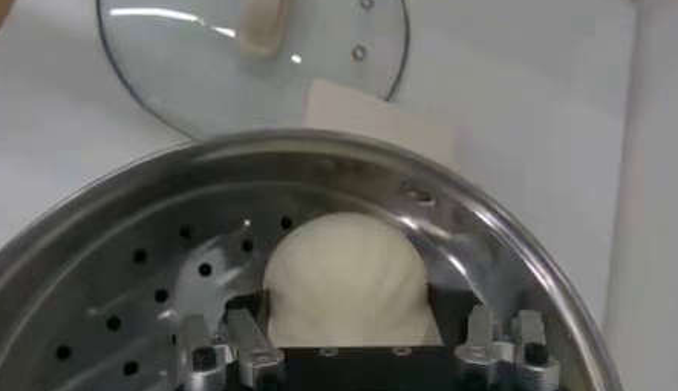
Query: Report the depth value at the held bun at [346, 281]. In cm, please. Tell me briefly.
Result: Close to 23.1 centimeters.
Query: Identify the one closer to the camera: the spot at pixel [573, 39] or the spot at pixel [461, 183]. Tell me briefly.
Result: The spot at pixel [461, 183], by the look of it.
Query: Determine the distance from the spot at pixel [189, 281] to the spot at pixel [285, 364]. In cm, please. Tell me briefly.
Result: I get 12.0 centimeters.
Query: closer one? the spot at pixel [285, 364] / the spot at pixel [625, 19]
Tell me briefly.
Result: The spot at pixel [285, 364] is closest.
